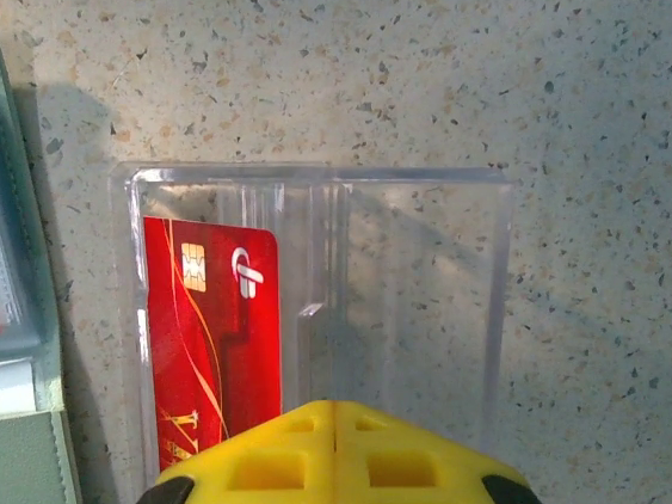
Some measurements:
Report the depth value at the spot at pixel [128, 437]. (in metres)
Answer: Approximately 0.141 metres.
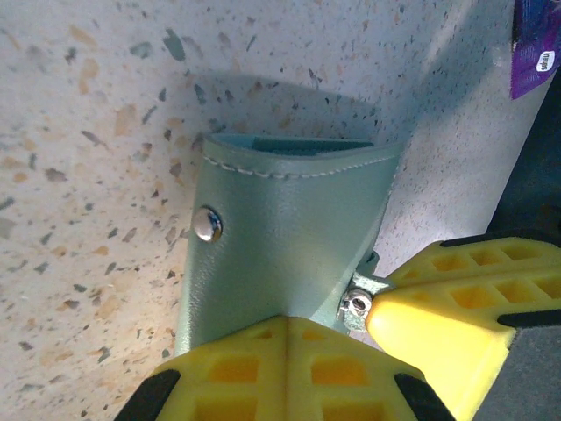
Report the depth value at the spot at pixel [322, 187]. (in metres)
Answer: Approximately 0.077 metres.
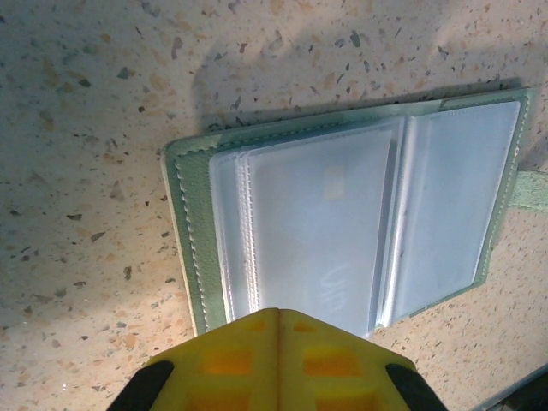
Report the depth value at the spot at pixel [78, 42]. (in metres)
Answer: Approximately 0.071 metres.
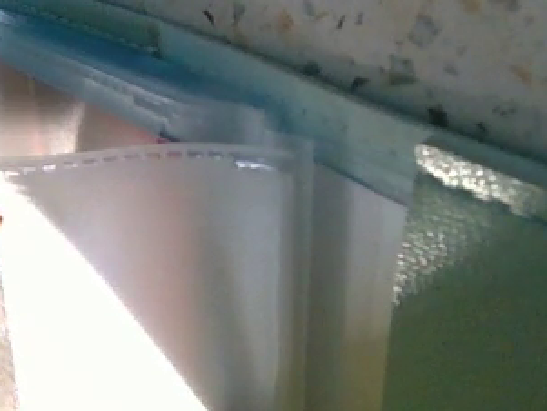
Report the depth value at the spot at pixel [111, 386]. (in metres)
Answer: Approximately 0.121 metres.
